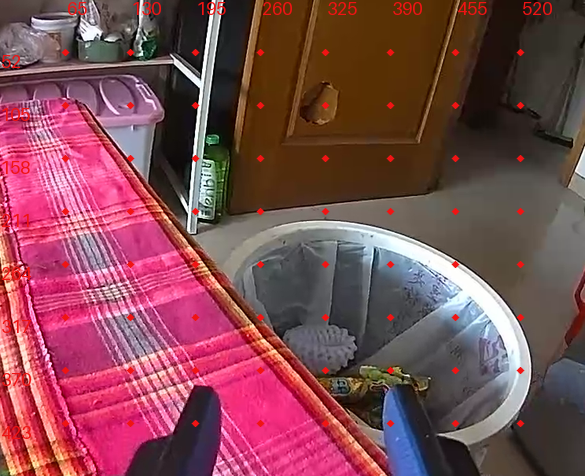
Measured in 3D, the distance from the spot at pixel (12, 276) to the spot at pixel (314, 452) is 19 centimetres.
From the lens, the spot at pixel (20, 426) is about 16 centimetres away.
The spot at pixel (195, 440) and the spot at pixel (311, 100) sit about 125 centimetres from each other.
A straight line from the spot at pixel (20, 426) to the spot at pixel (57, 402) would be 2 centimetres long.
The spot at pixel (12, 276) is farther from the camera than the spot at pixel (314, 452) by 5 centimetres.
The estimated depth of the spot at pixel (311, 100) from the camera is 127 centimetres.
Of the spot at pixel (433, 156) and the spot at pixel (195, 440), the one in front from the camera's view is the spot at pixel (195, 440).
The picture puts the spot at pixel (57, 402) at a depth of 18 centimetres.
